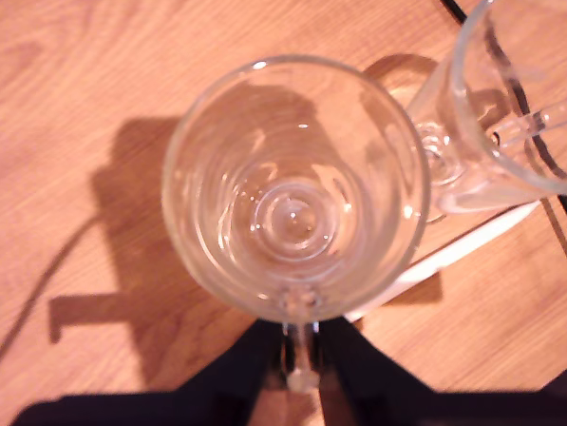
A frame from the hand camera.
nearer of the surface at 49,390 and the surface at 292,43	The surface at 49,390.
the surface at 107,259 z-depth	207 mm.
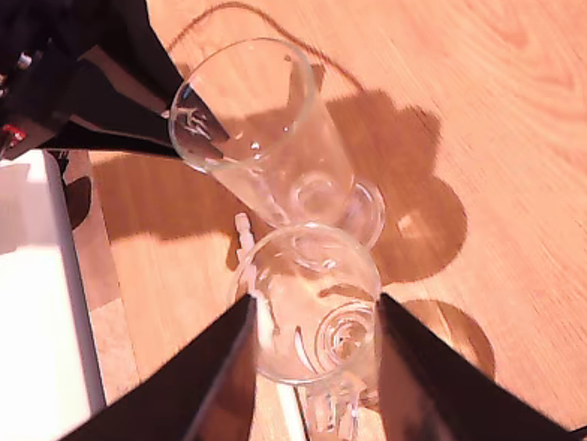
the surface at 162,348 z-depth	398 mm.
